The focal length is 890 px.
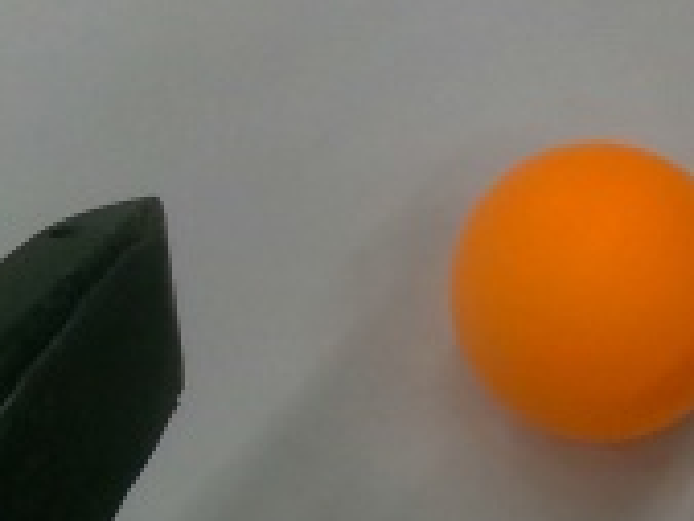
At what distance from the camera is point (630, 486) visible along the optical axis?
4.92 inches

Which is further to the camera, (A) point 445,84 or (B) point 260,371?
(A) point 445,84

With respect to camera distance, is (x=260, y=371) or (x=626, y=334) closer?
(x=626, y=334)

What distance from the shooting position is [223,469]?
129 millimetres

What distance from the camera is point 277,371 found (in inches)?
5.36

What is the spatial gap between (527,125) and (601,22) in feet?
0.106

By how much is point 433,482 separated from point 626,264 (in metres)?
0.044

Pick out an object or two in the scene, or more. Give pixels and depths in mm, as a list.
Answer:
- orange ball [601, 289]: 103 mm

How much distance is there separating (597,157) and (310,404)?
0.055 m

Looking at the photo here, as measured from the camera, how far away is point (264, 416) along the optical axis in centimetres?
13.2

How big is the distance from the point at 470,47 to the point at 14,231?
0.087m

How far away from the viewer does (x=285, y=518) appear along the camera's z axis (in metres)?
0.125

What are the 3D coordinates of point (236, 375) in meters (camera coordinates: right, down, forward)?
(-0.016, 0.017, 0.136)

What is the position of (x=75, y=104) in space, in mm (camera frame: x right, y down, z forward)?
(-47, -28, 163)

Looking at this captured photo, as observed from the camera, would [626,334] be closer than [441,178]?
Yes

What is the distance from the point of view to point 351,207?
0.494ft

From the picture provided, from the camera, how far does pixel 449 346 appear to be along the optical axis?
13.7cm

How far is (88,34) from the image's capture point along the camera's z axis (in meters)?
0.172
